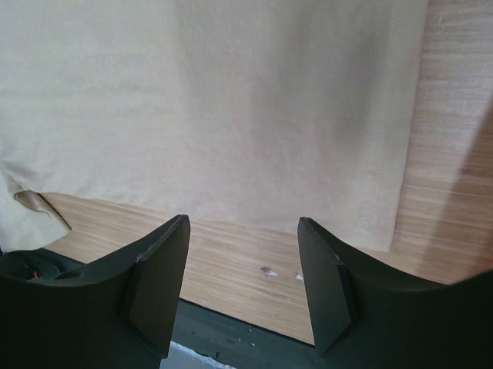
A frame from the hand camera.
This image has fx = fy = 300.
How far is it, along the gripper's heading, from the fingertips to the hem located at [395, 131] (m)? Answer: About 0.050 meters
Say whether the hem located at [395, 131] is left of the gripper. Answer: No
